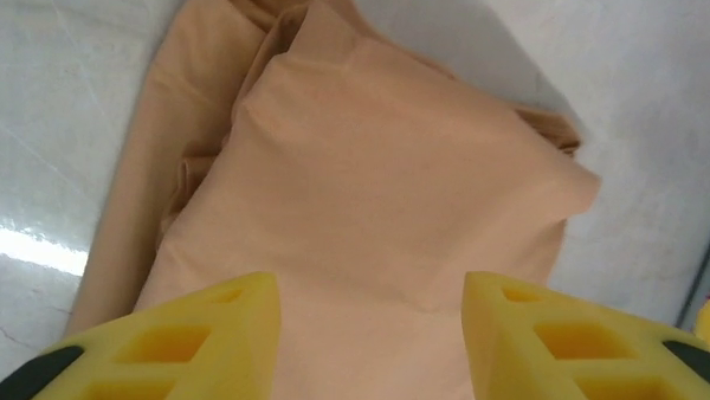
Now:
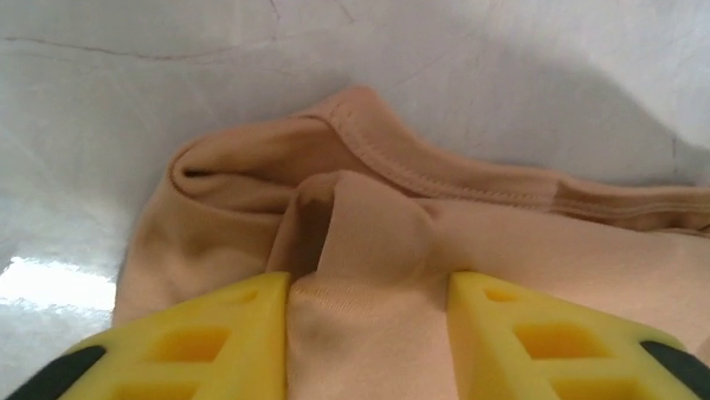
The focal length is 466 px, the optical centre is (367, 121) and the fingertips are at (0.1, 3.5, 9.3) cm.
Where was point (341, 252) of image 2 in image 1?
[307, 41]
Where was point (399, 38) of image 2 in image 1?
out of view
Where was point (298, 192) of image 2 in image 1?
[281, 17]
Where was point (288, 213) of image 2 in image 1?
[272, 30]
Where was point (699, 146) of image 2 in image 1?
[557, 89]
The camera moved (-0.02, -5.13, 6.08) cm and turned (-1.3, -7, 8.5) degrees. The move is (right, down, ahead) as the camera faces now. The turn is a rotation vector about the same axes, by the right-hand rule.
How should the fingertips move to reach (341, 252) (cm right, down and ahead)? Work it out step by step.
Match in image 1: (307, 41)
Lens distortion: small
Corrected for the turn = (307, 41) rotated by (1.3, 7, -8.5) degrees = (352, 36)
Shift in y = 36 - 252 = -216 px
Pixels from centre = 36 - 121 = -85 px
Depth = (focal length × move down - pixels from centre × move ahead) / shift = (466 × (-5.13) - (-85) × 6.08) / (-216) = (-2390.58 - (-516.8)) / (-216) = -1873.78 / (-216) = 8.7 cm
Right of the camera = (x - centre x) × depth / focal length = (341 - 367) × 8.7 / 466 = -0.5 cm
Down from the camera = (y - centre y) × depth / focal length = (252 - 121) × 8.7 / 466 = 2.4 cm
Offset = (right, down, depth) - fingertips = (-0.5, 2.4, 8.7) - (0.1, 3.5, 9.3) = (-0.6, -1.1, -0.6) cm
Between the fingers? maybe
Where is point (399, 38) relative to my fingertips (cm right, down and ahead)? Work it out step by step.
Match in image 1: out of view, so can't triangulate
Depth ≈ 11.3 cm
Right of the camera = (x - centre x) × depth / focal length = (399 - 367) × 11.3 / 466 = 0.8 cm
Down from the camera = (y - centre y) × depth / focal length = (38 - 121) × 11.3 / 466 = -2.0 cm
Offset = (right, down, depth) - fingertips = (0.8, -2.0, 11.3) - (0.1, 3.5, 9.3) = (0.7, -5.5, 2.0) cm
Between the fingers? no
